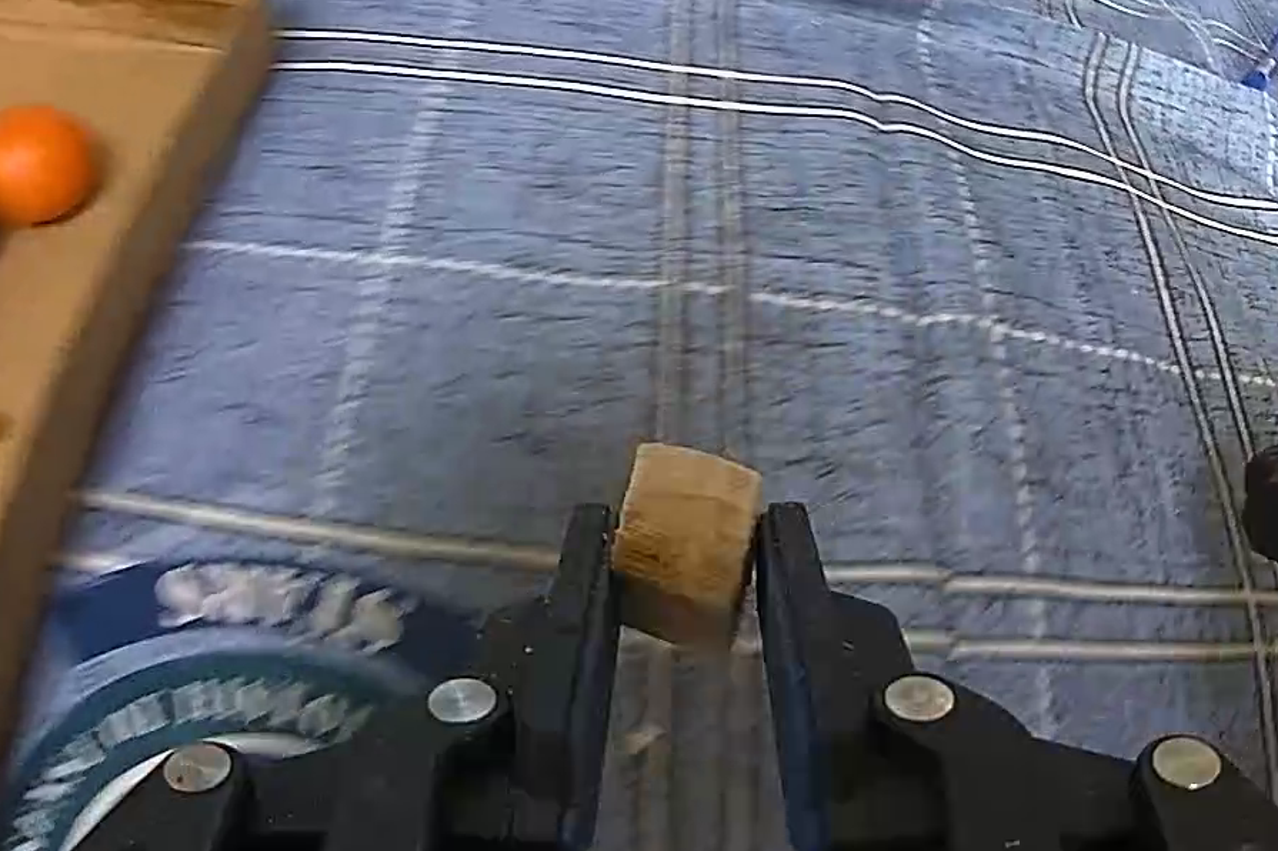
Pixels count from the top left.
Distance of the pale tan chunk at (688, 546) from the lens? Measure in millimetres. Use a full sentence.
Measured from the camera, the pale tan chunk at (688, 546) is 106 mm away.

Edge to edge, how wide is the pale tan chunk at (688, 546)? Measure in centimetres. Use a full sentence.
In reality, the pale tan chunk at (688, 546) is 1.8 cm wide.

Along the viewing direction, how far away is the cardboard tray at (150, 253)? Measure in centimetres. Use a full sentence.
The camera sees the cardboard tray at (150, 253) at a depth of 17.1 cm.

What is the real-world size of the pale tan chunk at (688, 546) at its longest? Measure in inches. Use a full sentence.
The longest measurement of the pale tan chunk at (688, 546) is around 1.0 in.

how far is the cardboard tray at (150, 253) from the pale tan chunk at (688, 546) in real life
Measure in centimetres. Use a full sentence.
Measured point to point, the pale tan chunk at (688, 546) and the cardboard tray at (150, 253) are 14.4 cm apart.

